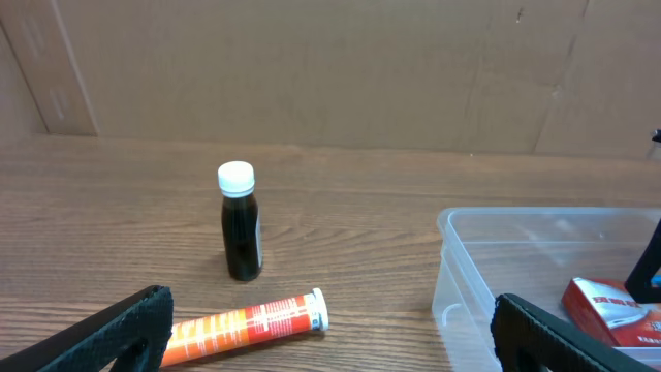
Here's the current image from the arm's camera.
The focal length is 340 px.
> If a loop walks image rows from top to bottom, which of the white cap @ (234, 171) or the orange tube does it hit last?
the orange tube
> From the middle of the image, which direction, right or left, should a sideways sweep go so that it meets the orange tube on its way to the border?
left
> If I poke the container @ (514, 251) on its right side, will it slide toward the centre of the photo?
yes
